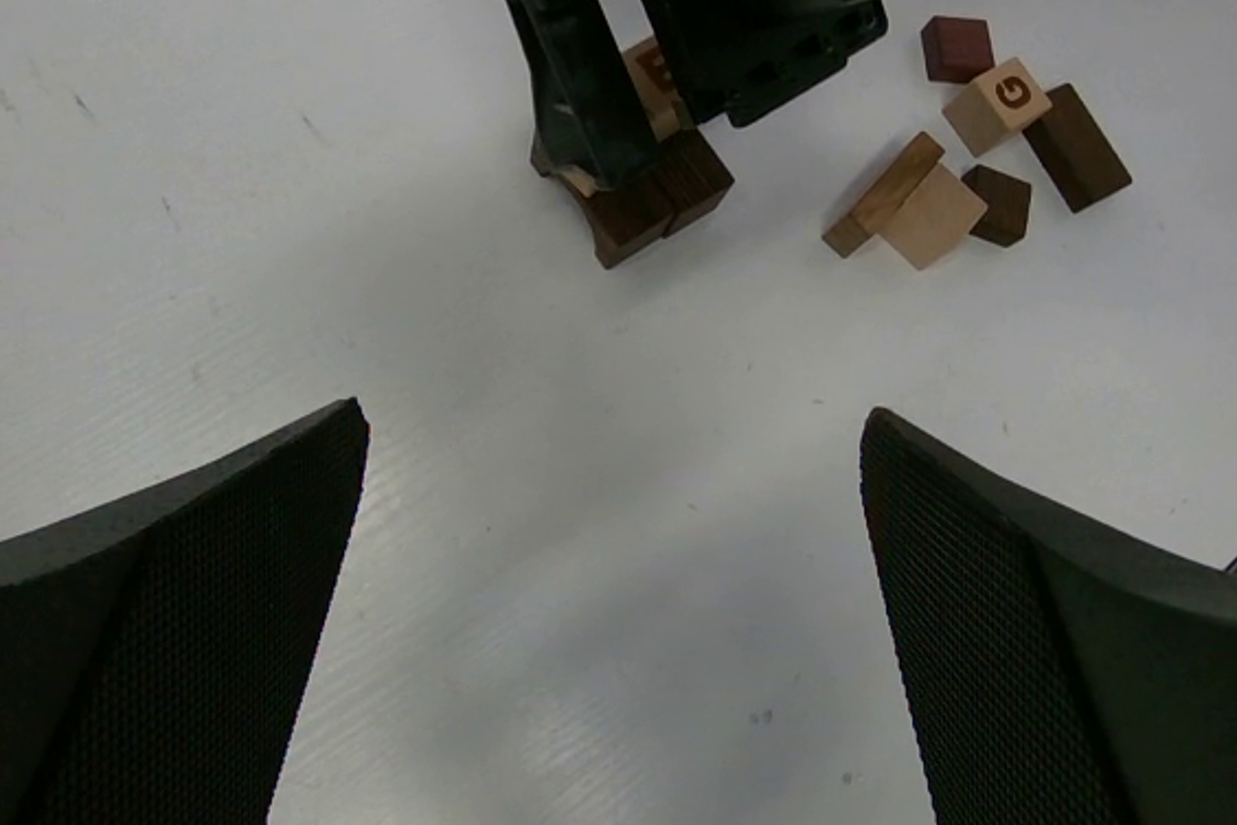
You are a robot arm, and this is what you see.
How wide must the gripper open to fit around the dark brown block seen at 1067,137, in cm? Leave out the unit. 3.3
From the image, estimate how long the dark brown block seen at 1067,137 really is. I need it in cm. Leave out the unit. 4.9
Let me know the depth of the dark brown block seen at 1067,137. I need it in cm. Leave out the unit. 41.6
